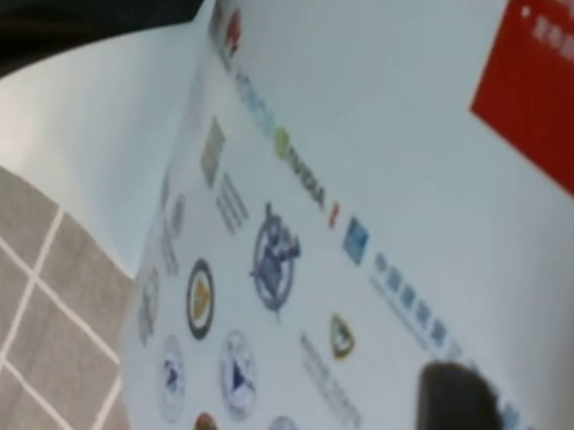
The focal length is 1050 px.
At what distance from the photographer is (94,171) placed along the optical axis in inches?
13.24

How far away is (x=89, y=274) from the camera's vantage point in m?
0.351

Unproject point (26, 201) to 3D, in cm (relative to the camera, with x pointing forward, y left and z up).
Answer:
(36.1, 8.9, 0.5)

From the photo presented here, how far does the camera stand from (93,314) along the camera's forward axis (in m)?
0.355

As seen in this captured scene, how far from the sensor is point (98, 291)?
13.81 inches

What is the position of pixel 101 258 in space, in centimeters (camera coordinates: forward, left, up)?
(34.6, 6.1, -1.4)

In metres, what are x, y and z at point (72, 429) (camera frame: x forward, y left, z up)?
(0.374, 0.075, -0.075)

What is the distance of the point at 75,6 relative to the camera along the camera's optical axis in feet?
0.874

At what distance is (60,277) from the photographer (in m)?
0.360

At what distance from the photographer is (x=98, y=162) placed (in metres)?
0.334

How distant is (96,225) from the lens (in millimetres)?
342

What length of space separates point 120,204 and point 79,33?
2.78 inches

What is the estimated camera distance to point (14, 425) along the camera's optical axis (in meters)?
0.393
